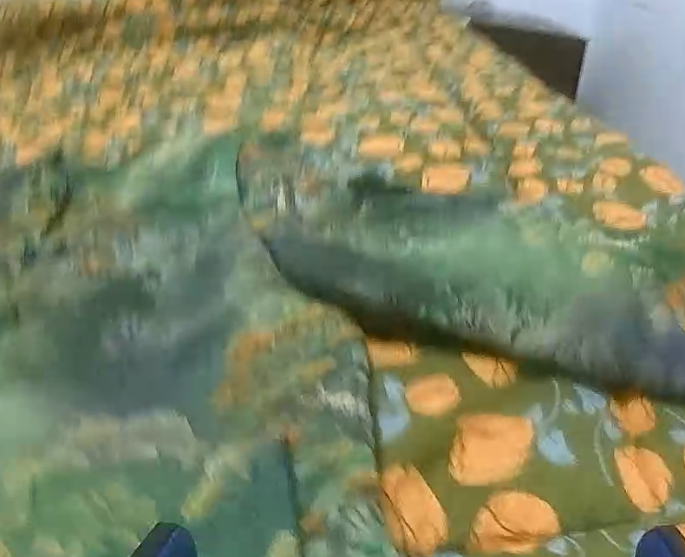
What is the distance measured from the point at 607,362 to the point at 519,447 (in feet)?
0.252

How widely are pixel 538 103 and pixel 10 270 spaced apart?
1.993ft

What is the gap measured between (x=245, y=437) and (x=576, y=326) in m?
0.189

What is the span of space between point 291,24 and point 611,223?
991 mm

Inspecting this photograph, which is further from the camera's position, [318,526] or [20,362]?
[20,362]

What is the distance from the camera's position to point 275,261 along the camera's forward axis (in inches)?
12.92

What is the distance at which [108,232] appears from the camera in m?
0.381

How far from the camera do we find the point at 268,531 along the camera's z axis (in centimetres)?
19.5

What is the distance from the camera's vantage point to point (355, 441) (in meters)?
0.227

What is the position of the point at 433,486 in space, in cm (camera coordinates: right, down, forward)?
(4.1, 9.4, 22.7)

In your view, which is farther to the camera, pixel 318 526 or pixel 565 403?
pixel 565 403

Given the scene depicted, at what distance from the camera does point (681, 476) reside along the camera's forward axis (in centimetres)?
22.3

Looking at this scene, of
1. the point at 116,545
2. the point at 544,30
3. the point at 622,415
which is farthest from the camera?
the point at 544,30

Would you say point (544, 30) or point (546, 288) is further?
point (544, 30)

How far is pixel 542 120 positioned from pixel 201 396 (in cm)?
50.7

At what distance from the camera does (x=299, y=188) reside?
374mm

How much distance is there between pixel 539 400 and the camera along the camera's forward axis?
10.38 inches

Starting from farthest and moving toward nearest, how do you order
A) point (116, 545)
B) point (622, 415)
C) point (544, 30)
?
point (544, 30) > point (622, 415) > point (116, 545)

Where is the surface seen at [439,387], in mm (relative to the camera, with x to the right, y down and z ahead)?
(50, 56, 270)

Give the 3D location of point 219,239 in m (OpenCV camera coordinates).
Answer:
(-0.079, -0.027, 0.336)

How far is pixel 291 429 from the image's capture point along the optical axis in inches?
9.23

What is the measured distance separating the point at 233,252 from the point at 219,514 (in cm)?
17.4

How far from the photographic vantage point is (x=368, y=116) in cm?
60.3
